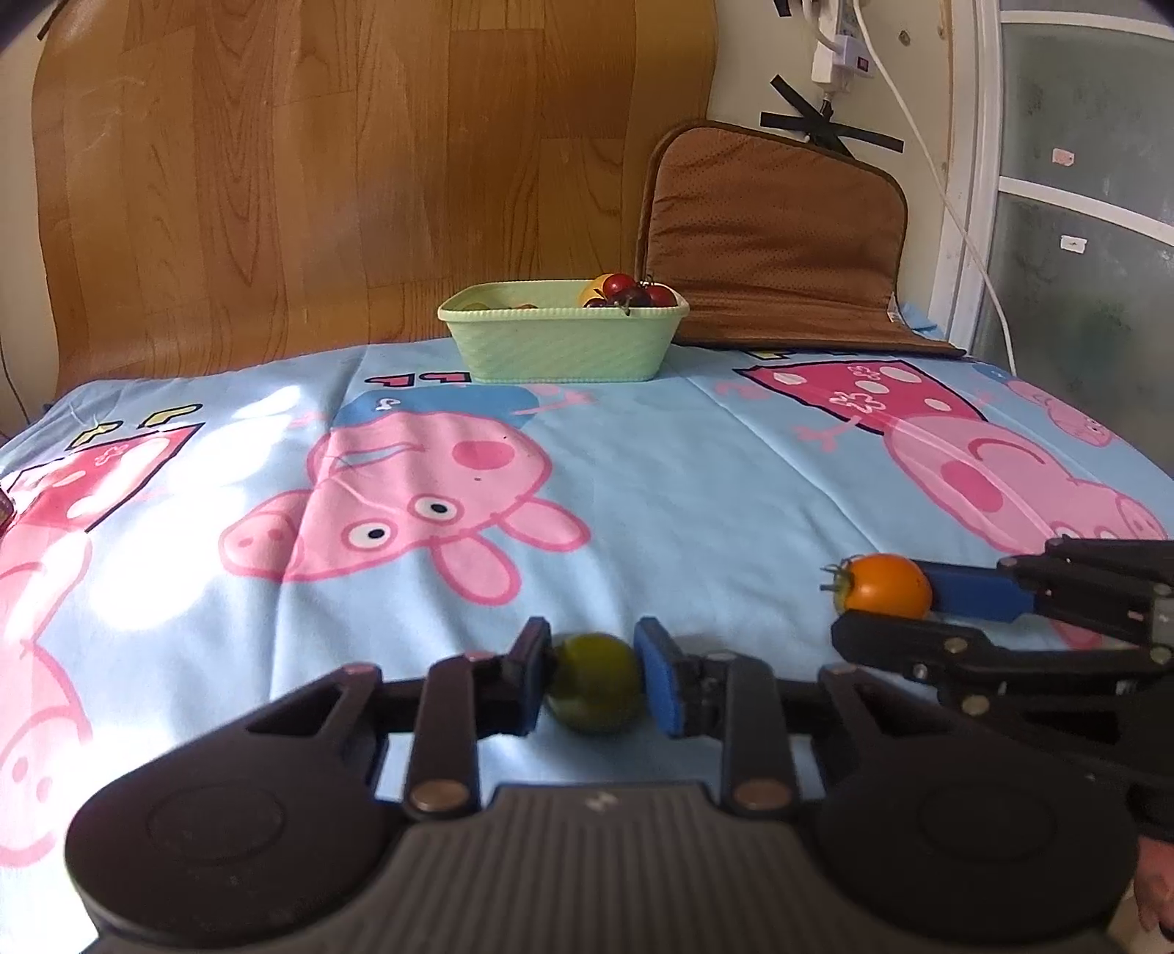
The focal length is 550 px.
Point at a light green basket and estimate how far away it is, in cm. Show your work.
Position in the image: (514, 345)
Opposite edges: (451, 332), (675, 330)
Apparent span = √((675 − 451)² + (332 − 330)²) = 224 px
Physical span ≈ 14.9 cm
Depth = focal length × physical span ÷ apparent span = 550 × 14.9 ÷ 224 = 36.6 cm
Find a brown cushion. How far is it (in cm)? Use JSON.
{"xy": [778, 242], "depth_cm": 55.5}
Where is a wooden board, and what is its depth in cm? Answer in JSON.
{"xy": [331, 169], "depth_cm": 40.1}
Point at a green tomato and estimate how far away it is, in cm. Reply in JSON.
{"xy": [593, 690], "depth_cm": 13.5}
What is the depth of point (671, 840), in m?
0.052
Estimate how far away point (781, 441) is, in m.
0.291
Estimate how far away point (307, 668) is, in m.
0.150
